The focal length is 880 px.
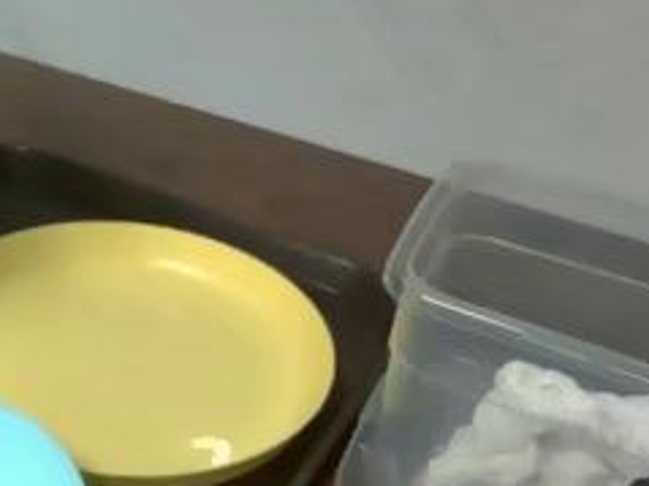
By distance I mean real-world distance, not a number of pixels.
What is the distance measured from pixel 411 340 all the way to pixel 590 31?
33.0cm

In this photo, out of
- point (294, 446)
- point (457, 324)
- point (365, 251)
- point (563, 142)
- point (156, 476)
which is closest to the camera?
point (457, 324)

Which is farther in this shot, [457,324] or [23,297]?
[23,297]

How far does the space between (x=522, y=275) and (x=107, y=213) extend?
0.232 metres

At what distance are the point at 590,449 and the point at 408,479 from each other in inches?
2.69

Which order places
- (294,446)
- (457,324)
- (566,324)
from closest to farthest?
(457,324), (294,446), (566,324)

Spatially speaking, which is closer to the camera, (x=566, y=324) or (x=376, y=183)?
(x=566, y=324)

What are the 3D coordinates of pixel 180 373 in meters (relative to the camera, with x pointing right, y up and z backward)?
(-0.064, -0.058, -0.385)

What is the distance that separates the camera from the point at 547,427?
301mm

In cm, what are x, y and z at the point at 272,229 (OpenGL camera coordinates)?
(-3.2, 0.8, -52.8)

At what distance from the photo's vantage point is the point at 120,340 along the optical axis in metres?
0.398

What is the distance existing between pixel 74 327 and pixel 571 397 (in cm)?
21.9

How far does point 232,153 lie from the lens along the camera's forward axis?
617mm

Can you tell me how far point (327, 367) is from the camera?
15.30 inches

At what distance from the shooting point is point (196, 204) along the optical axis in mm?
514

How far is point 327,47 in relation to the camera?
62.3 centimetres

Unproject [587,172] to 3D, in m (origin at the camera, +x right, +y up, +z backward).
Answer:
(0.162, 0.045, -0.596)

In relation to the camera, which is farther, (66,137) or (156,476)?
(66,137)

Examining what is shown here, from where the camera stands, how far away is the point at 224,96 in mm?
665

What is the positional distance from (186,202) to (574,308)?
0.215 m

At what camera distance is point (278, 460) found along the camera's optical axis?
13.95 inches

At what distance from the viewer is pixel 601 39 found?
22.12 inches

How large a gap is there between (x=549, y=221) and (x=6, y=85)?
1.487 feet
